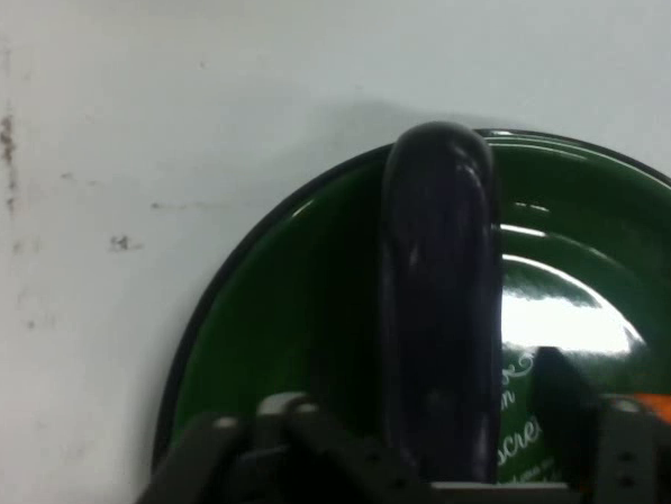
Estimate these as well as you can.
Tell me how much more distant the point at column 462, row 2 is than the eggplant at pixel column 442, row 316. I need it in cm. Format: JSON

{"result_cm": 7.3}

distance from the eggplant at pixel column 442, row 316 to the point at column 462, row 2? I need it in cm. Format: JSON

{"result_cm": 13.9}

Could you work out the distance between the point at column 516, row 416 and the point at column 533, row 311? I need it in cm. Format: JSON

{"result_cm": 3.9}

